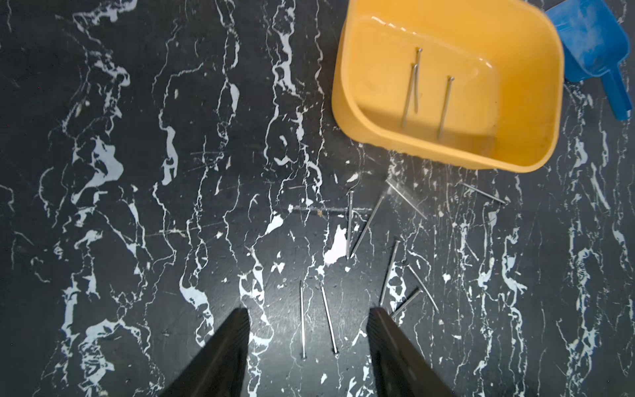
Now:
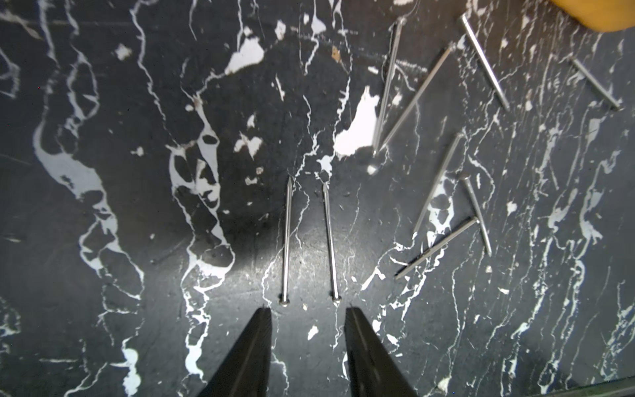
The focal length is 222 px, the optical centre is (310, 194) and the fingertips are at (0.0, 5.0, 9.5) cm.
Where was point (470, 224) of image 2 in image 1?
[418, 293]
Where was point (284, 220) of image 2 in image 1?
[300, 306]
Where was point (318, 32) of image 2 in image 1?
[309, 204]
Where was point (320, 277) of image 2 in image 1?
[324, 339]
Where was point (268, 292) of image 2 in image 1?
[293, 352]
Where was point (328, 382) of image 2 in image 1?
out of view
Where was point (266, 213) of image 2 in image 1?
[289, 303]
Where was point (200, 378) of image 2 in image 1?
out of view
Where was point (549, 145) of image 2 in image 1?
[463, 234]
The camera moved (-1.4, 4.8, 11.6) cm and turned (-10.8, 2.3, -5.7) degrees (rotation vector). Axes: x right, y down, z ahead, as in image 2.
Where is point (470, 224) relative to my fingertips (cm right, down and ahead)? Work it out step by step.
Same point in image 1: (418, 293)
Lens distortion: small
With the camera's turn undone = (418, 293) rotated by (10.8, -2.3, 5.7) degrees = (393, 254)
Parallax in x = 393 - 470 = -77 px
Pixels from centre = 393 - 310 = 83 px
Depth = (focal length * move right - pixels from centre * move ahead) / parallax = (222 * (-1.4) - 83 * 11.6) / (-77) = (-310.8 - 962.8) / (-77) = -1273.6 / (-77) = 16.5 cm
Right of the camera = (x - centre x) * depth / focal length = (470 - 310) * 16.5 / 222 = 11.9 cm
Down from the camera = (y - centre y) * depth / focal length = (224 - 194) * 16.5 / 222 = 2.2 cm
Offset = (right, down, depth) - fingertips = (11.9, 2.2, 16.5) - (0.0, 5.0, 9.5) = (11.9, -2.8, 7.0) cm
If I closed now, would that point be between the fingertips? no
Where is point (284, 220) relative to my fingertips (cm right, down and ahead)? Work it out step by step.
Same point in image 1: (300, 306)
Lens distortion: small, but non-square pixels can throw off triangulation
Depth: about 13.4 cm
Right of the camera = (x - centre x) * depth / focal length = (284 - 310) * 13.4 / 222 = -1.6 cm
Down from the camera = (y - centre y) * depth / focal length = (220 - 194) * 13.4 / 222 = 1.6 cm
Offset = (right, down, depth) - fingertips = (-1.6, 1.6, 13.4) - (0.0, 5.0, 9.5) = (-1.6, -3.4, 3.9) cm
If I closed now, would that point be between the fingertips? no
